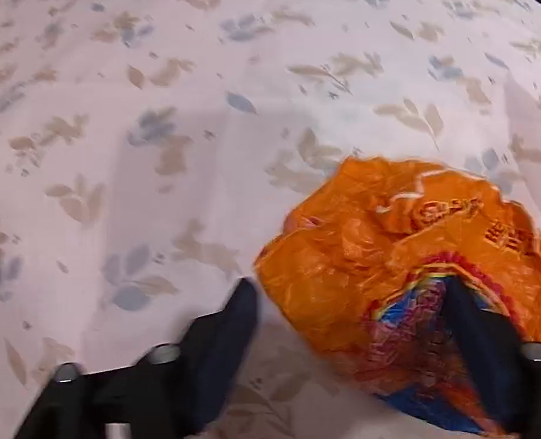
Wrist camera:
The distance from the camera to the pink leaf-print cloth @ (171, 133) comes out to sixteen centimetres.
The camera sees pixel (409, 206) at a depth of ten centimetres.
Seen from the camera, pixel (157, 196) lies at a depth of fifteen centimetres.
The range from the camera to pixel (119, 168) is sixteen centimetres.
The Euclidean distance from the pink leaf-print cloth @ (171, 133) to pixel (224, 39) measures seven centimetres.
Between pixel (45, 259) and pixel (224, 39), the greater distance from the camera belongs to pixel (224, 39).
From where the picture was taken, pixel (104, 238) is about fourteen centimetres away.
